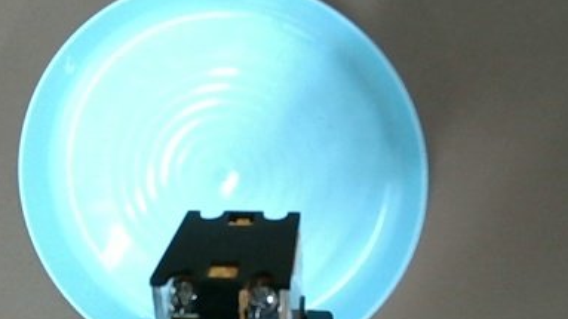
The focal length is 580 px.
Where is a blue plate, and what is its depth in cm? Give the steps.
Position in the image: (215, 94)
Edge pixels: (20, 171), (423, 148)
Apparent size = sqrt((423 - 20)^2 + (171 - 148)^2) = 404 px
Actual size ≈ 18.3 cm
Distance = focal length * actual size / apparent size = 580 * 18.3 / 404 = 26.3 cm
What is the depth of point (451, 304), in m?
0.286
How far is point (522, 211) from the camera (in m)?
0.276
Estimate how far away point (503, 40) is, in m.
0.261
